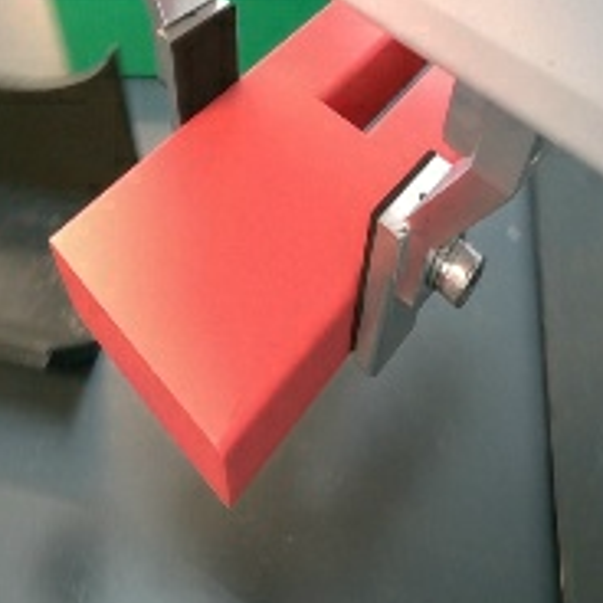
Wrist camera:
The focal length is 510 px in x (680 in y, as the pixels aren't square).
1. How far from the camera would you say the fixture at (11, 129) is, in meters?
About 0.261 m
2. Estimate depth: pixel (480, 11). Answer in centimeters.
About 6.9 cm
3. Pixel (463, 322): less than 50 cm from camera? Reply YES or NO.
YES
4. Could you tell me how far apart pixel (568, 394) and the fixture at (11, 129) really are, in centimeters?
About 28.5 cm
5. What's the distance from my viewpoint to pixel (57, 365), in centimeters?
About 23.7 cm
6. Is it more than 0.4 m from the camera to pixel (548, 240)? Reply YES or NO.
NO
